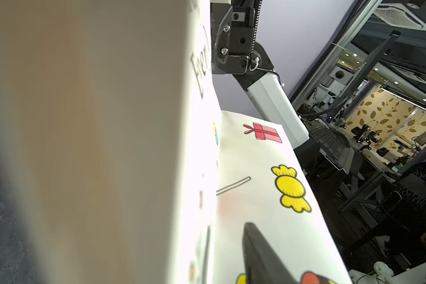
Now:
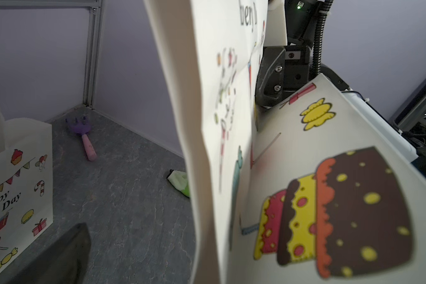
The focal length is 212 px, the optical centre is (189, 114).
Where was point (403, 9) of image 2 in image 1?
[296, 5]
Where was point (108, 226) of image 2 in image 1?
out of view
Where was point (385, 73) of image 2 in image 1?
[282, 60]
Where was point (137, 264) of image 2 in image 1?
out of view
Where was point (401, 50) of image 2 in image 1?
[294, 41]
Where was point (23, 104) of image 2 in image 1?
out of view
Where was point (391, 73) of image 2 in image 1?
[286, 61]
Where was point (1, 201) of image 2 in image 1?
out of view
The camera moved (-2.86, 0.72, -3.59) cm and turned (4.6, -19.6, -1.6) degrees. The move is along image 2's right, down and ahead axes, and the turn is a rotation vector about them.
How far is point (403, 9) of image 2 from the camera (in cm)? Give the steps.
Same point in image 1: (296, 5)
Lens distortion: small, but non-square pixels can throw off triangulation
Estimated depth ~ 52.3 cm
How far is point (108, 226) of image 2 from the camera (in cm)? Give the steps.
Same point in image 1: out of view, so can't triangulate
Estimated depth ~ 52.8 cm
